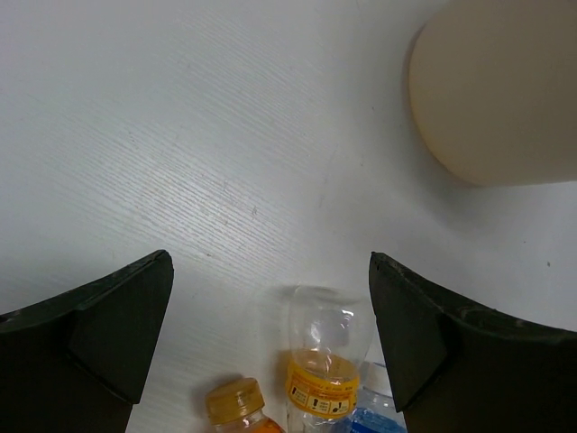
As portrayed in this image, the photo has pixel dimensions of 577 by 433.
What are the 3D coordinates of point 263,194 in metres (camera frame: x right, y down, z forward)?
(-0.015, -0.021, 0.298)

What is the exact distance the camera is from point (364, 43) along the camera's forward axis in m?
0.352

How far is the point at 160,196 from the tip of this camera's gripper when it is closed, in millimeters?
146

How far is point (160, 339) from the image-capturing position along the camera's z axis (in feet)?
0.843

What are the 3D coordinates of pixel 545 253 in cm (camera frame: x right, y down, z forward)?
(34.1, 4.4, 45.2)

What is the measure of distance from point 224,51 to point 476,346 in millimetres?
290

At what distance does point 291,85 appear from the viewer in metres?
0.315

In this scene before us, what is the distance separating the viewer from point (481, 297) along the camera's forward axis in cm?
39.8

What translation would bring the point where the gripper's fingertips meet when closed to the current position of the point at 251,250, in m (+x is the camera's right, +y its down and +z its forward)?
(-0.019, 0.008, 0.141)

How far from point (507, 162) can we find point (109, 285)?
1.115ft

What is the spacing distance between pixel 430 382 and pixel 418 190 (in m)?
0.309

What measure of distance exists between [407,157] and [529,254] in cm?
22.4

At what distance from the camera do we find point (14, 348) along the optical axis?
6.3 cm

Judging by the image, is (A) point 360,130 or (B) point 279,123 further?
(A) point 360,130

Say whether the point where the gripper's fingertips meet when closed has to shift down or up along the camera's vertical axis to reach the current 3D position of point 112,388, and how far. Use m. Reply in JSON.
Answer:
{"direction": "down", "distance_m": 0.030}

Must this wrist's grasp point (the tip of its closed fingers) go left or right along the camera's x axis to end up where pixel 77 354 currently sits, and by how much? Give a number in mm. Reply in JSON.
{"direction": "left", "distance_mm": 42}

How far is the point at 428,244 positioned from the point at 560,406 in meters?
0.338

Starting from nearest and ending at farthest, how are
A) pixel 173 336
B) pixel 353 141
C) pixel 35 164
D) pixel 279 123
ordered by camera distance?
1. pixel 35 164
2. pixel 173 336
3. pixel 279 123
4. pixel 353 141

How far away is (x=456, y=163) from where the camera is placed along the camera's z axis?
0.357 m

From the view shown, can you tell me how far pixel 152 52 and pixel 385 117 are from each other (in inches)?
8.77

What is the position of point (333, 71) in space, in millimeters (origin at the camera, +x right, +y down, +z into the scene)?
(49, -140, 334)

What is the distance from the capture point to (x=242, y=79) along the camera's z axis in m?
0.296

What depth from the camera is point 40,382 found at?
0.227ft

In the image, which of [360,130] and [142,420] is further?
[360,130]

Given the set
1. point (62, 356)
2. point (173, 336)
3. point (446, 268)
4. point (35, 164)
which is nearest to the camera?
point (62, 356)

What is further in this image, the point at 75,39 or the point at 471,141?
the point at 471,141

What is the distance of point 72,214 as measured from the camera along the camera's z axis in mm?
239
